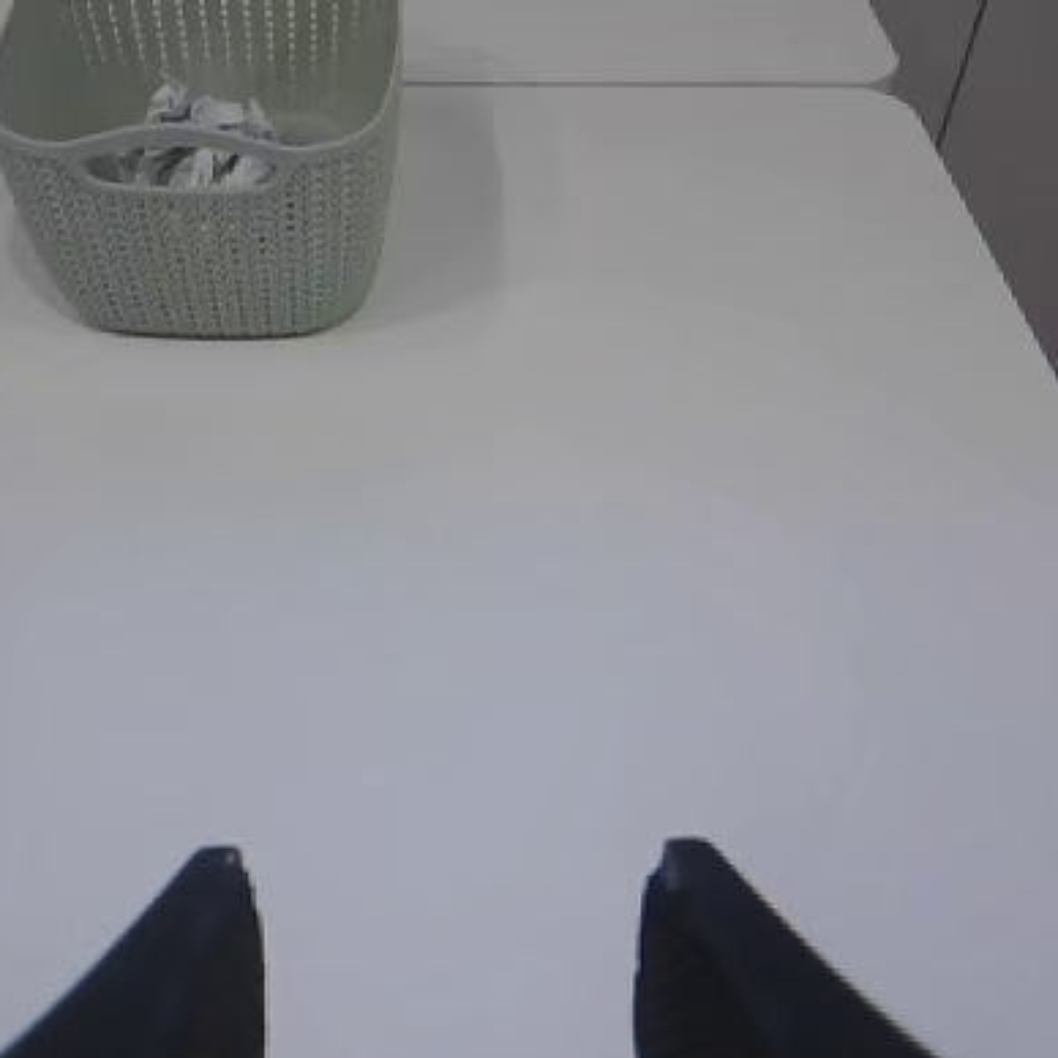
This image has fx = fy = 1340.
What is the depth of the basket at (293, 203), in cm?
49.1
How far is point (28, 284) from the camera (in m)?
0.571
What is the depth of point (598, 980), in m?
0.364
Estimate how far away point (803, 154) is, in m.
0.655
